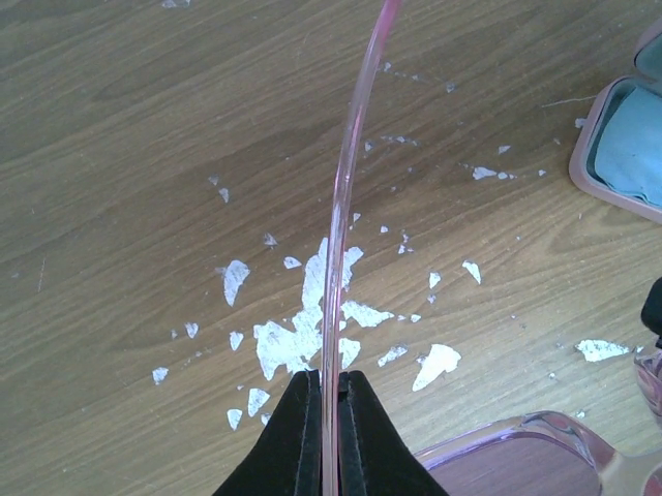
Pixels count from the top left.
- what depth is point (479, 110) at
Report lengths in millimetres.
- It's 242 mm away.
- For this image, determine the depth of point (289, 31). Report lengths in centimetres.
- That's 24.7 cm.
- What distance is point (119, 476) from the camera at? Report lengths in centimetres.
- About 24.4 cm from the camera.
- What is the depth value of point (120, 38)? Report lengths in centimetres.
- Approximately 25.0 cm.
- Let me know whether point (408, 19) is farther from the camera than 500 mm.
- No
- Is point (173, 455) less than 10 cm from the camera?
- No
